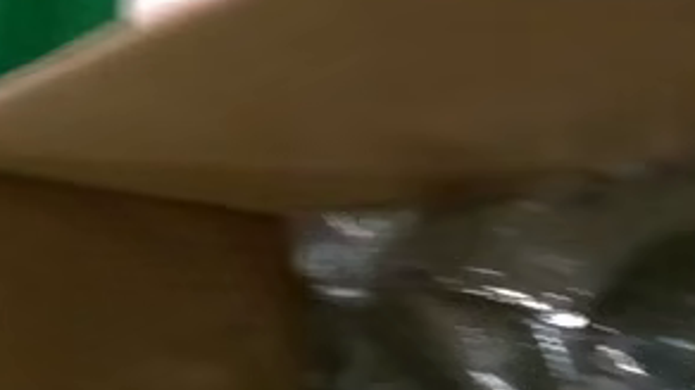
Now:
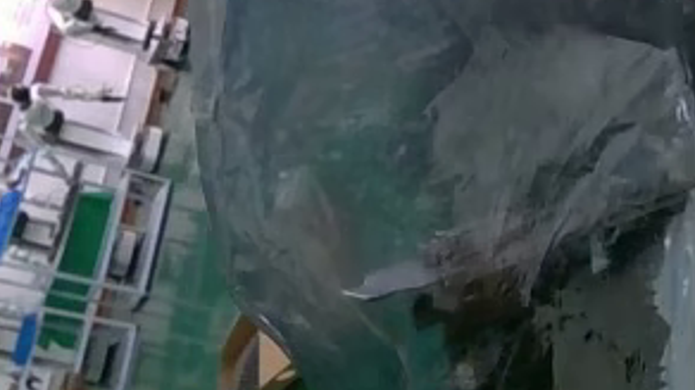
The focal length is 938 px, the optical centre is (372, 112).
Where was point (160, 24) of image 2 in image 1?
out of view
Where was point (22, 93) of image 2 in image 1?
out of view
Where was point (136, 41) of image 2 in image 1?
out of view
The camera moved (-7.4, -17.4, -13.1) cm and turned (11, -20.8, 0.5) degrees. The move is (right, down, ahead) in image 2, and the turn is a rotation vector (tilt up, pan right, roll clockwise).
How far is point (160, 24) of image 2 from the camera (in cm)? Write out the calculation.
Same point in image 1: out of view, so can't triangulate
Depth: about 799.3 cm
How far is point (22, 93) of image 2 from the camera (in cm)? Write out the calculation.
Same point in image 1: out of view, so can't triangulate
Depth: about 748.6 cm
